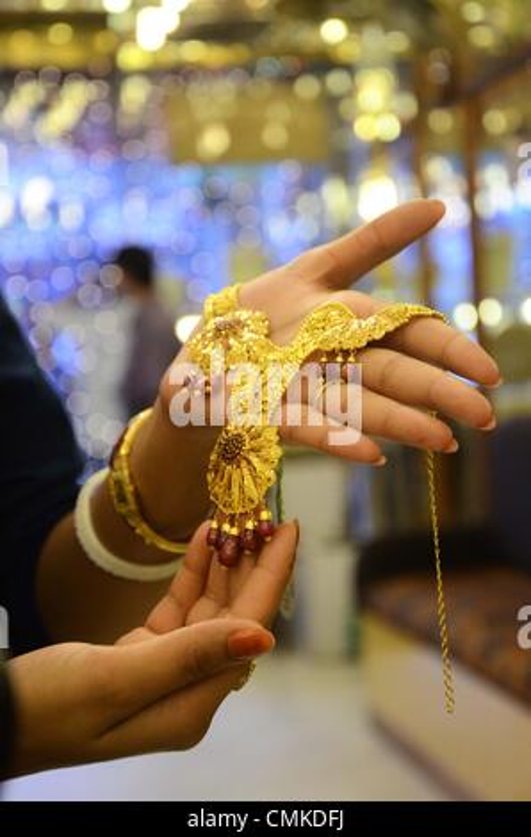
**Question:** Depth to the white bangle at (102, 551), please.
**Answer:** The distance between the camera and the white bangle at (102, 551) comes out to 0.883 meters.

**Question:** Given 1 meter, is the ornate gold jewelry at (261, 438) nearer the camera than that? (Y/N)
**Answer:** Y.

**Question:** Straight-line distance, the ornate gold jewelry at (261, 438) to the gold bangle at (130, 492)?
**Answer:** The straight-line distance between the ornate gold jewelry at (261, 438) and the gold bangle at (130, 492) is 0.119 meters.

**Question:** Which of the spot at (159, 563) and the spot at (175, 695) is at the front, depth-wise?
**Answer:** From the camera's viewpoint, the closer of the spot at (159, 563) and the spot at (175, 695) is the spot at (175, 695).

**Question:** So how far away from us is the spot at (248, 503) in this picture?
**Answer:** The spot at (248, 503) has a depth from the camera of 0.762 meters.

